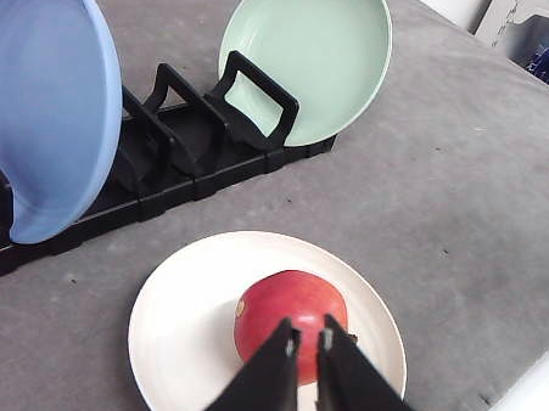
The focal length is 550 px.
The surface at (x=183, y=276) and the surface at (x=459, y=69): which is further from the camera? surface at (x=459, y=69)
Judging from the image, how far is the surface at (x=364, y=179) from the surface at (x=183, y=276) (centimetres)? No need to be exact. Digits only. 26
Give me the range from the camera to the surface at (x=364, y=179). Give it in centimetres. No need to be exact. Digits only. 61
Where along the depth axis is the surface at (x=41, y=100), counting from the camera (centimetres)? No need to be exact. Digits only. 43
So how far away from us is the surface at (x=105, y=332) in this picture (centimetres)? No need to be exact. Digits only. 40
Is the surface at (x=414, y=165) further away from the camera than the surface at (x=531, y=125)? Nope.
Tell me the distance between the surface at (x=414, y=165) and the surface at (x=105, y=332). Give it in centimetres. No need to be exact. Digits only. 41
